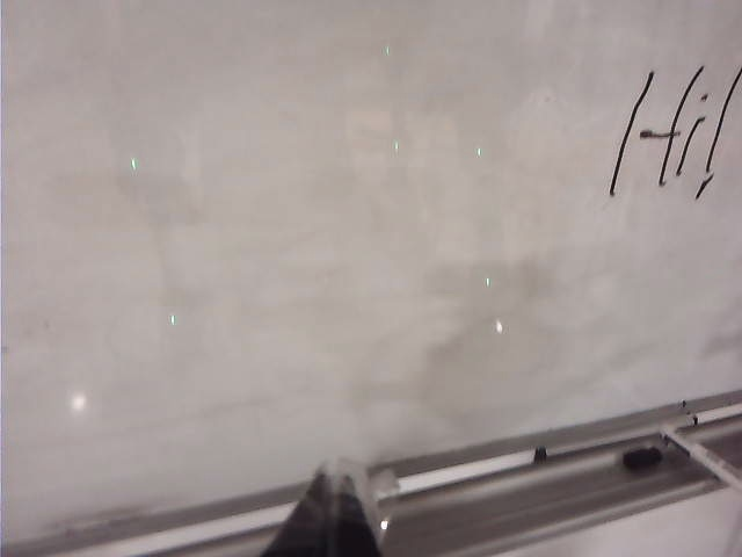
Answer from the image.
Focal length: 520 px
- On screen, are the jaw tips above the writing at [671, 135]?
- no
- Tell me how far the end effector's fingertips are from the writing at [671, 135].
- 0.387 metres
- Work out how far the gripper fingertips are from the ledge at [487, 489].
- 0.422 metres
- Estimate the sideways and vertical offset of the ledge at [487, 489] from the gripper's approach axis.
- right 0.103 metres / down 0.315 metres
